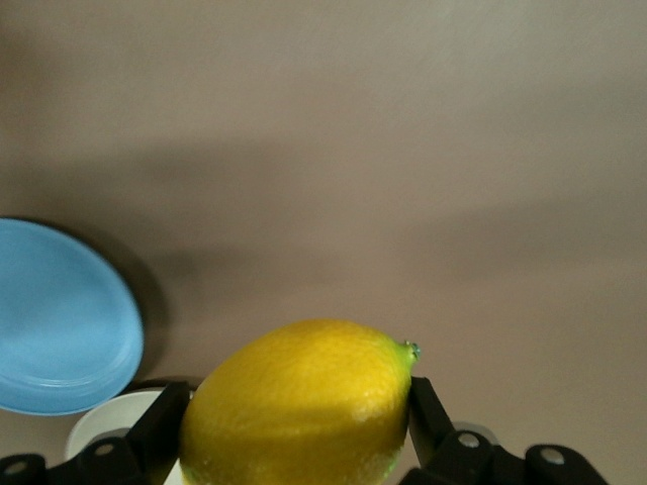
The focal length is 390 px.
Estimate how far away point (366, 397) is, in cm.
12.2
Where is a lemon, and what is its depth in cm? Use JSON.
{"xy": [304, 408], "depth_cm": 11.6}
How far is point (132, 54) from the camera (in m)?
0.28
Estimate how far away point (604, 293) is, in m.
0.36
